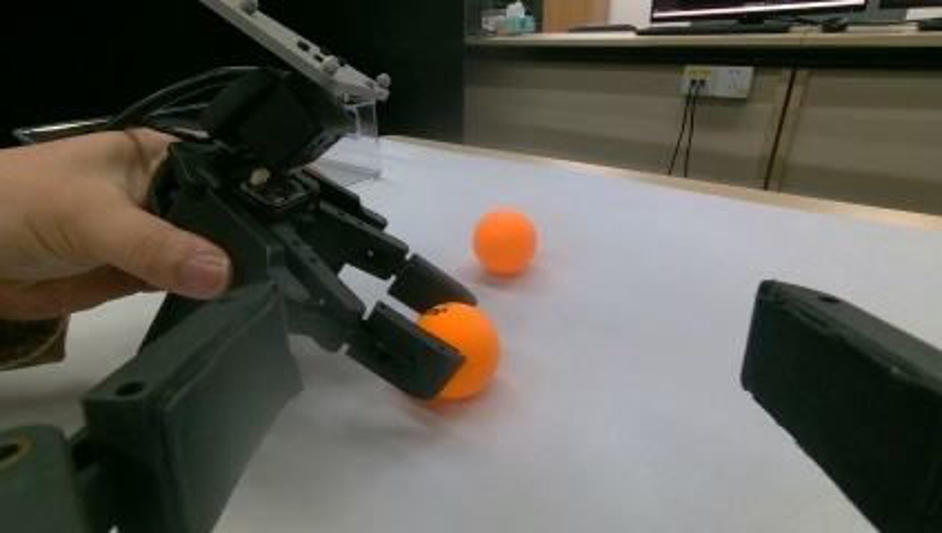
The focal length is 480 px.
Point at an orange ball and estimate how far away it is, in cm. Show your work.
Location: (452, 320)
Edge pixels: (451, 304), (475, 391)
Size in pixels = sqrt((475 - 451)^2 + (391 - 304)^2) = 90 px
Real size: about 3.6 cm
Distance = focal length * real size / size in pixels = 480 * 3.6 / 90 = 19.2 cm
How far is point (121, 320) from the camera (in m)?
0.276
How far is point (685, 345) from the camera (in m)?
0.235
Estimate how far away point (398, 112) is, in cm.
116.8
